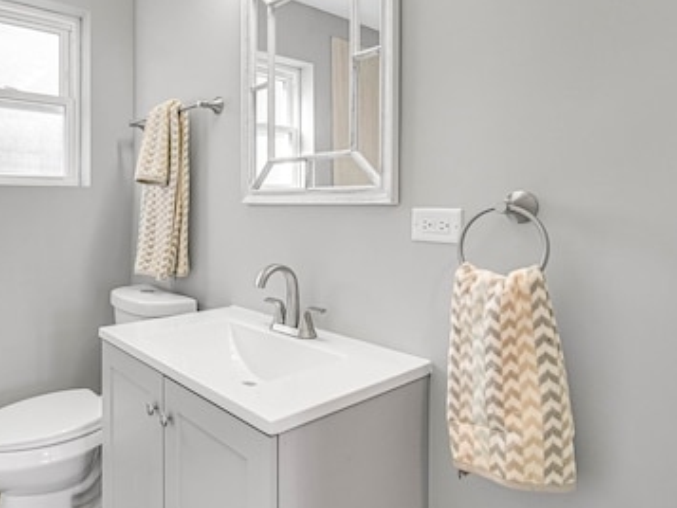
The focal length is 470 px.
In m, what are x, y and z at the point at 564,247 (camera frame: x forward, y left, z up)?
(1.02, -0.43, 0.02)

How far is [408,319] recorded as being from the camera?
1.26m

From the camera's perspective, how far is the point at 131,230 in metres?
2.25

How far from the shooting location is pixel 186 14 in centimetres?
179

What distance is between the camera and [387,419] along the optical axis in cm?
112

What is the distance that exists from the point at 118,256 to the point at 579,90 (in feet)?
6.64

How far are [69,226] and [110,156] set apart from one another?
398mm

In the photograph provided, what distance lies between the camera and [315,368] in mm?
1170

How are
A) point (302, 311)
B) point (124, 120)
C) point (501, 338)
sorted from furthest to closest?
point (124, 120), point (302, 311), point (501, 338)

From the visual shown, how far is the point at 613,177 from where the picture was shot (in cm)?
95

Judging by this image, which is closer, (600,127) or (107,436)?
(600,127)

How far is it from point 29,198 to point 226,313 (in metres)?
1.10

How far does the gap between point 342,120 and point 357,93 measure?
0.29ft

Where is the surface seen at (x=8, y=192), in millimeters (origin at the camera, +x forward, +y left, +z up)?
(1795, 1442, 265)

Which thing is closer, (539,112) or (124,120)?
(539,112)

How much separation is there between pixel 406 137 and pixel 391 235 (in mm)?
259

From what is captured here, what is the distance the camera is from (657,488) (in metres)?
0.99

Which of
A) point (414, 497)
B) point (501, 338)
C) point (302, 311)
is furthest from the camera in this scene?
point (302, 311)

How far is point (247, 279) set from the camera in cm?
168

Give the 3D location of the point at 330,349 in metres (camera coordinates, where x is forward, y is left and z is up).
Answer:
(1.30, 0.04, -0.25)

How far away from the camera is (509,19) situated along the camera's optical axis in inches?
40.5

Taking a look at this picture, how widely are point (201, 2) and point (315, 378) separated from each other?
1513 millimetres

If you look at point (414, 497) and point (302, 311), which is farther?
point (302, 311)
